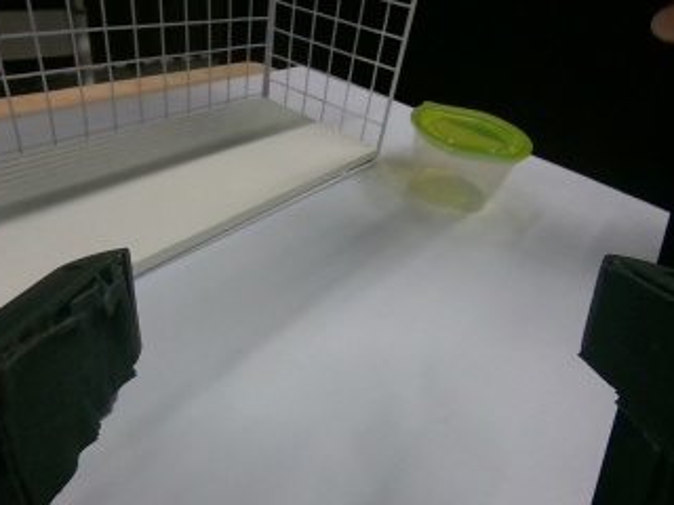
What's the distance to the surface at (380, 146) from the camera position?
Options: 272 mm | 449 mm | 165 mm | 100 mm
449 mm
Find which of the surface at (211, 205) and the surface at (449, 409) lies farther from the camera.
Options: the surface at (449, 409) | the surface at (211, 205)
the surface at (211, 205)
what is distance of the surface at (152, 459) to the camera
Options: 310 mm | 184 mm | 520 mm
184 mm
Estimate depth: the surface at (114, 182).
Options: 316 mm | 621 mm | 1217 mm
316 mm
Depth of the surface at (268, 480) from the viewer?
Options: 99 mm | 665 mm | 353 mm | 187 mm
187 mm
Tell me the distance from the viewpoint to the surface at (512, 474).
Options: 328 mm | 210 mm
210 mm
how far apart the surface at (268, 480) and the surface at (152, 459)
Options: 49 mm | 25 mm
49 mm
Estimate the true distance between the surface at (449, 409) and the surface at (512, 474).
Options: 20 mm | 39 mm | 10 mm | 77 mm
39 mm
